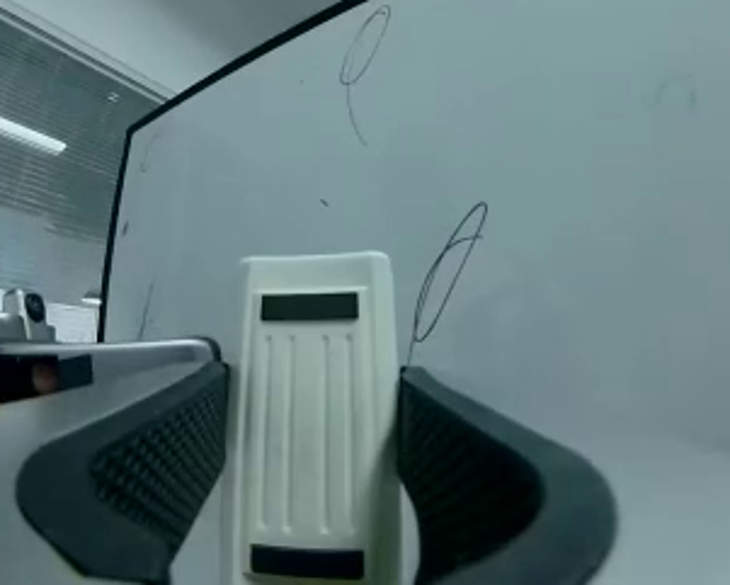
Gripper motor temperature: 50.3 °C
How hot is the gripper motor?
The gripper motor is at 50.3 °C.
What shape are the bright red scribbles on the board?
The scribbles are dark, not bright red, and they are mostly thin loops.
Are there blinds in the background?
Yes, at the upper left.
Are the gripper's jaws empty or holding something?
The jaws are holding a pale, ridged object between them.
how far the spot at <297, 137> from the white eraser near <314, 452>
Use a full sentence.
The real-world distance between the spot at <297, 137> and the white eraser near <314, 452> is approximately 13.8 inches.
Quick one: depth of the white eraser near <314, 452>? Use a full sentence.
The distance from the camera to the white eraser near <314, 452> is 4.0 inches.
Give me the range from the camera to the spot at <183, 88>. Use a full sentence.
The camera depth at the spot at <183, 88> is 54.0 inches.
